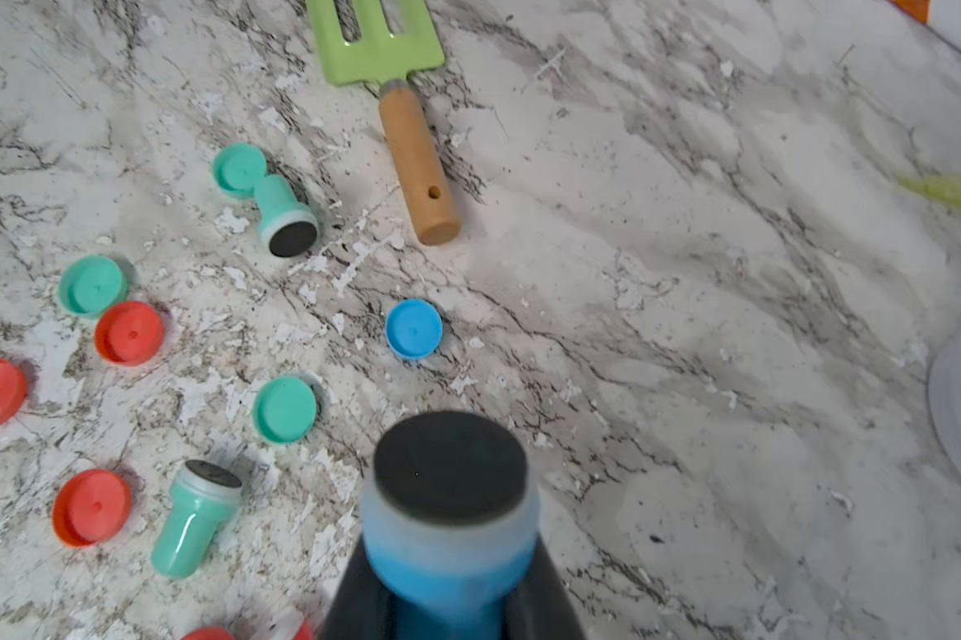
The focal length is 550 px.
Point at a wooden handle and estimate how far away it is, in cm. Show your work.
Position in the image: (427, 193)
Opposite edges: (391, 82), (443, 243)
Apparent span = √((443 - 391)² + (243 - 82)²) = 169 px
Actual span ≈ 8.7 cm
Distance from the camera = focal length · actual span / apparent span = 550 · 8.7 / 169 = 28.3 cm
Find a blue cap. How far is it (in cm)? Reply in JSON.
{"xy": [416, 320], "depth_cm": 26.2}
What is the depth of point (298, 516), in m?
0.228
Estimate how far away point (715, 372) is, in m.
0.272
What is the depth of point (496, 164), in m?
0.303
